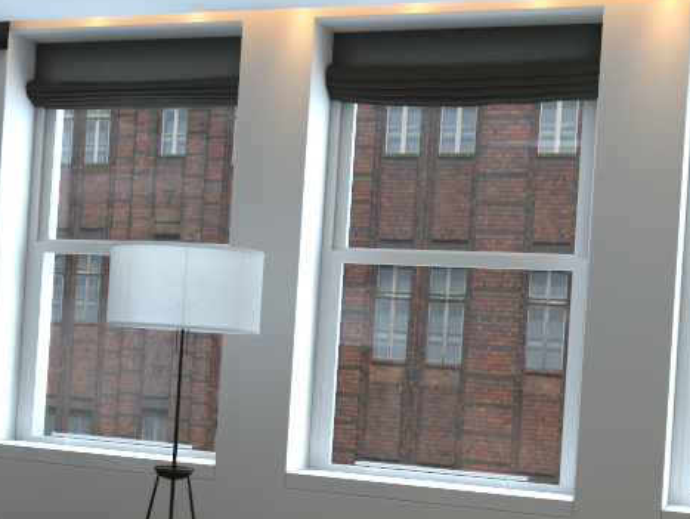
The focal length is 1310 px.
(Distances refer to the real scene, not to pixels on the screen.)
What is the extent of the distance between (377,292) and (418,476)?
3.23ft

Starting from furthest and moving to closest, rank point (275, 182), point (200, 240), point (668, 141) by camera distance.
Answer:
point (200, 240), point (275, 182), point (668, 141)

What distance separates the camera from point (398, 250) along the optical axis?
273 inches

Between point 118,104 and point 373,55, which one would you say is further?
point 118,104

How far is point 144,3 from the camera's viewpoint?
262 inches

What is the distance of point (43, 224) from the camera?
7619 mm

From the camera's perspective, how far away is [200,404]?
717 cm

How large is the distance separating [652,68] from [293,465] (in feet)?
8.55

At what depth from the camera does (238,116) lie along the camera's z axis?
6882 mm

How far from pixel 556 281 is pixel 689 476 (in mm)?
1137

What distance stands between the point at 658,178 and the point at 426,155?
4.17 ft

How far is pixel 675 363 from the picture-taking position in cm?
635

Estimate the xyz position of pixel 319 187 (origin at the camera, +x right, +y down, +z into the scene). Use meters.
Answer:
(-0.14, -0.38, 6.96)

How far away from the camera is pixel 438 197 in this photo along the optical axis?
6.89 m

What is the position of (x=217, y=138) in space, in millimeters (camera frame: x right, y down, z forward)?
(-710, -672, 7322)

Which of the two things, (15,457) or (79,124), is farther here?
(79,124)

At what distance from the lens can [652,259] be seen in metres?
6.16

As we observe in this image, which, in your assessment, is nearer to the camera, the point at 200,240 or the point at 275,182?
the point at 275,182

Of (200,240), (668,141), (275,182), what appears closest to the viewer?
(668,141)

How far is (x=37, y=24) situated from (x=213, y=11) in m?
1.20

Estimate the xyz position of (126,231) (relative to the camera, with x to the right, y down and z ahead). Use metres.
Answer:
(-1.25, -0.16, 7.45)

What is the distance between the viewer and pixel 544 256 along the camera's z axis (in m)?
6.68

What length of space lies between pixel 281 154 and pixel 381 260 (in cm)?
77
